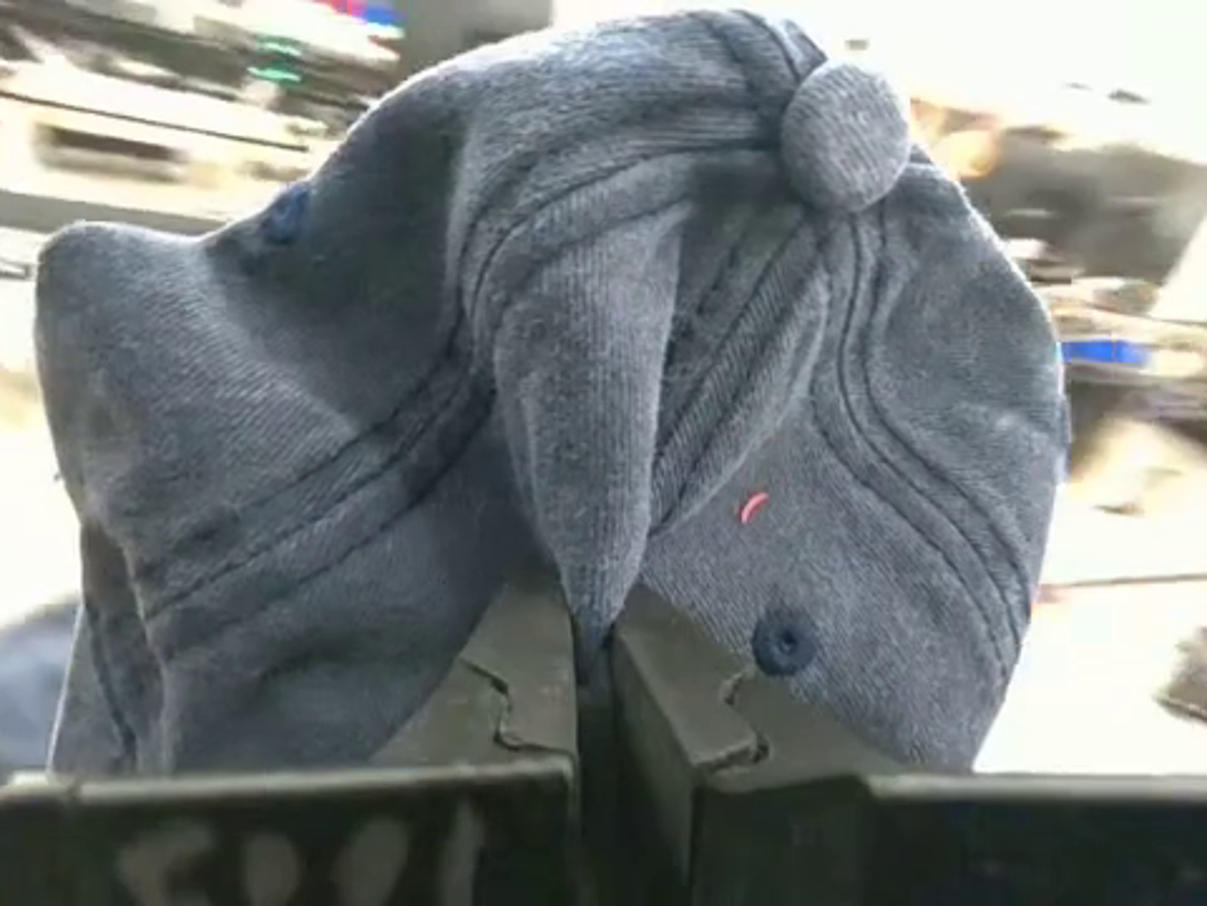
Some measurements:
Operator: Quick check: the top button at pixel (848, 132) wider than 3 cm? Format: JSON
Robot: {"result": false}
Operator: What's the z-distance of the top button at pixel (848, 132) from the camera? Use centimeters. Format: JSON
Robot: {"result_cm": 10.6}
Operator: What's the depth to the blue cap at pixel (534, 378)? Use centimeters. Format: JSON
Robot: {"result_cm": 10.1}
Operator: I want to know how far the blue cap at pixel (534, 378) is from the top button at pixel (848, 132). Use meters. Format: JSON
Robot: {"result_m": 0.053}
